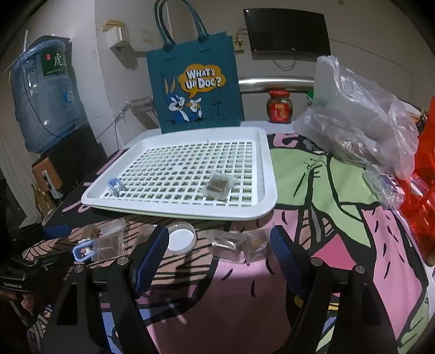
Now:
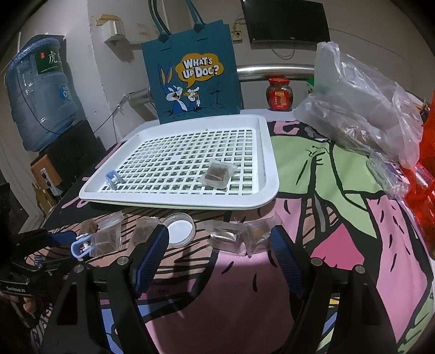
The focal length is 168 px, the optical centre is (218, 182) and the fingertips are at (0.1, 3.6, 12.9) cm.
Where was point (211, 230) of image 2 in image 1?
[212, 239]
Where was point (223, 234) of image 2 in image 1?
[224, 243]
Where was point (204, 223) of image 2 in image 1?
[205, 232]
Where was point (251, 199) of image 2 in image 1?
[251, 210]
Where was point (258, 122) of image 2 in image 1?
[258, 134]
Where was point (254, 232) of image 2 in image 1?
[253, 241]
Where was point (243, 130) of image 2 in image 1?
[243, 142]
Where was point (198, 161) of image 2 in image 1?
[200, 172]
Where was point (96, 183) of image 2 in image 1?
[98, 189]
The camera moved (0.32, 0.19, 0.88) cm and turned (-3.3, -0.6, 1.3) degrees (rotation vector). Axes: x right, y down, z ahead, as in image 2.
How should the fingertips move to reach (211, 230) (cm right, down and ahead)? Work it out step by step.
Same point in image 1: (212, 239)
Lens distortion: small
Without the rotation = (212, 239) rotated by (3.3, 0.6, -1.3) degrees = (215, 228)
Parallax in x = 215 − 211 = 4 px, too small to triangulate
Depth by eye ≈ 14.0 cm
Right of the camera = (x − centre x) × depth / focal length = (211 − 218) × 14.0 / 168 = -0.6 cm
Down from the camera = (y − centre y) × depth / focal length = (230 − 182) × 14.0 / 168 = 4.0 cm
Offset = (right, down, depth) − fingertips = (-0.6, 4.0, 14.0) − (0.1, 3.6, 12.9) = (-0.7, 0.4, 1.1) cm
Would the fingertips close on that exact spot? maybe
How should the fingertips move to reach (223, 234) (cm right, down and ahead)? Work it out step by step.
Same point in image 1: (224, 243)
Lens distortion: small
Without the rotation = (224, 243) rotated by (3.3, 0.6, -1.3) degrees = (227, 232)
Parallax in x = 227 − 223 = 4 px, too small to triangulate
Depth by eye ≈ 13.6 cm
Right of the camera ≈ 0.4 cm
Down from the camera ≈ 4.4 cm
Offset = (right, down, depth) − fingertips = (0.4, 4.4, 13.6) − (0.1, 3.6, 12.9) = (0.3, 0.8, 0.7) cm
Would the fingertips close on that exact spot? yes
